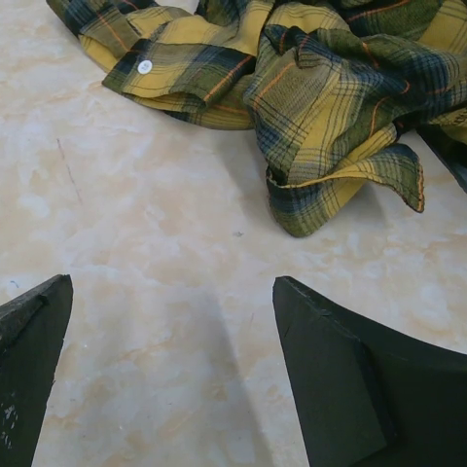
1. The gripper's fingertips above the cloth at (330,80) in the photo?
no
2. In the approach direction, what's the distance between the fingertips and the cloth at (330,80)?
11.9 cm
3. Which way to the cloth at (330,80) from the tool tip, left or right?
right
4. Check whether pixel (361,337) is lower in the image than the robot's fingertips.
yes
